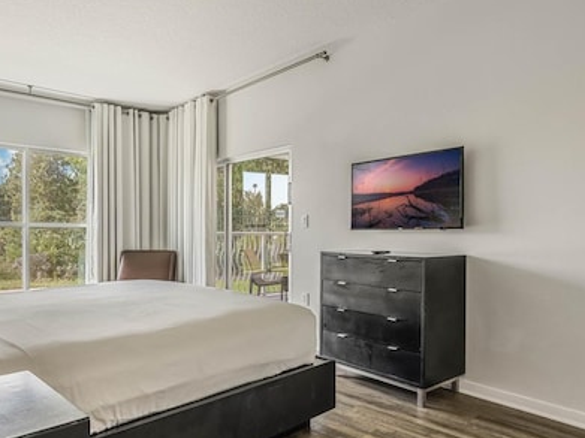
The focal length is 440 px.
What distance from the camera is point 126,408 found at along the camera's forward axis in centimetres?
168

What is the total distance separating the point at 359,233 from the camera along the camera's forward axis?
3.72 meters

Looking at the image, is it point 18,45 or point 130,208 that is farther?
point 130,208

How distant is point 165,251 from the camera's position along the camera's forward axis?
5.21 m

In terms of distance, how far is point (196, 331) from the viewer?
2.02 meters

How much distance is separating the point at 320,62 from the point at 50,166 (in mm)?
3362

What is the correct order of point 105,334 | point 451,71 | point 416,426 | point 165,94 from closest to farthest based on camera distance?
1. point 105,334
2. point 416,426
3. point 451,71
4. point 165,94

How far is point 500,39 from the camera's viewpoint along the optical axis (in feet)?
9.84

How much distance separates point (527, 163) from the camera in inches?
112

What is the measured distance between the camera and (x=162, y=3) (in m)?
3.08

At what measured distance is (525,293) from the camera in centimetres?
284

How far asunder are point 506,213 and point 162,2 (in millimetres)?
2698

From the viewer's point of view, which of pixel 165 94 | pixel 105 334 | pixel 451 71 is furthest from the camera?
pixel 165 94

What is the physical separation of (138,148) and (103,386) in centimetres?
440

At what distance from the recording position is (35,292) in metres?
3.08

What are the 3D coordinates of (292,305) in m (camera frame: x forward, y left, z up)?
(2.54, 0.00, -0.50)

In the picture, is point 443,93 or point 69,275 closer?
point 443,93

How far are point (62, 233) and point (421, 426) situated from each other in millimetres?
4475

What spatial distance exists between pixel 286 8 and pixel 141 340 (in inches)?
98.9

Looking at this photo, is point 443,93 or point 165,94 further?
point 165,94

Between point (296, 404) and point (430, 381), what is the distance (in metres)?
1.00

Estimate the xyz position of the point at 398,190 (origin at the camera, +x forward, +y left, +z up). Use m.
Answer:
(3.38, -0.79, 0.21)

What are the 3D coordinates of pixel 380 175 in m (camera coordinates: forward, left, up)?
(3.51, -0.68, 0.33)
